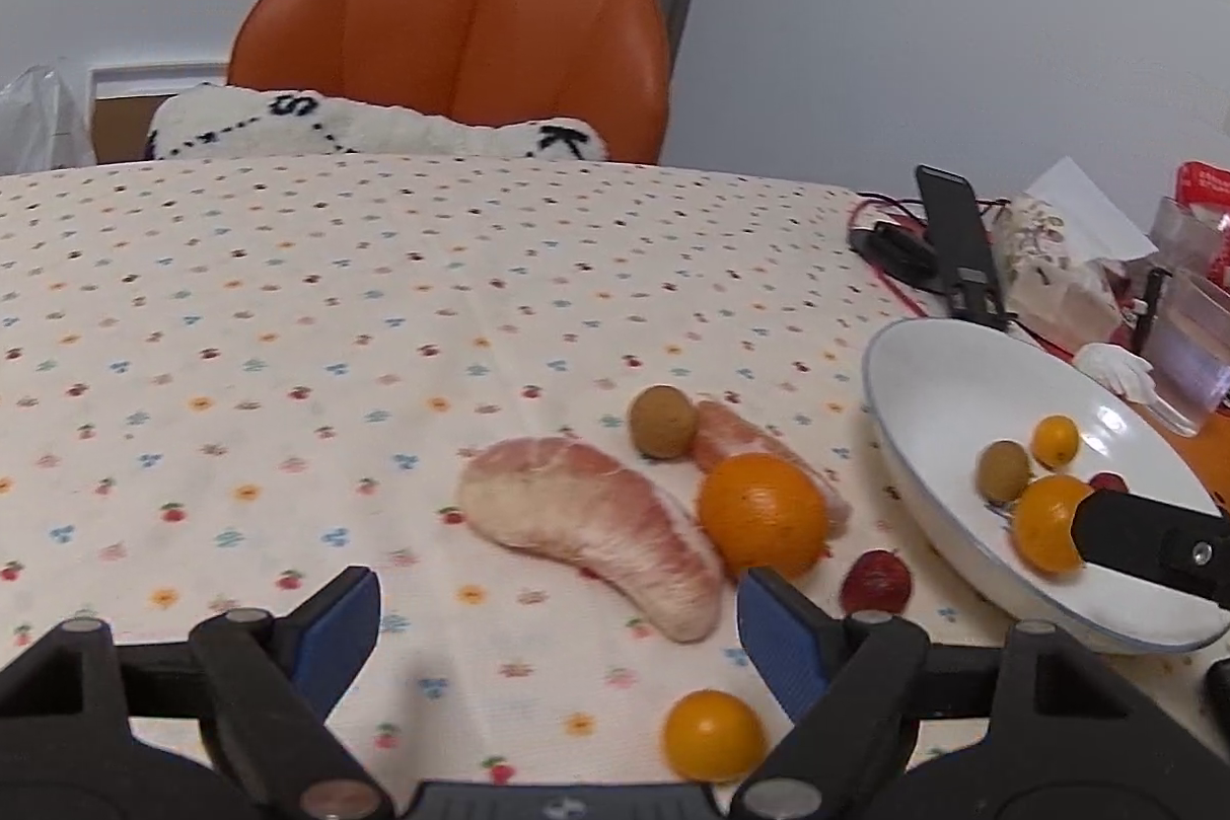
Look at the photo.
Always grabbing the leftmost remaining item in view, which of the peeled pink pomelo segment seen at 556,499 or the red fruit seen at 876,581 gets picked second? the red fruit
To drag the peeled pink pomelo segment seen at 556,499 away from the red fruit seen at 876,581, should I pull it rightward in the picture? no
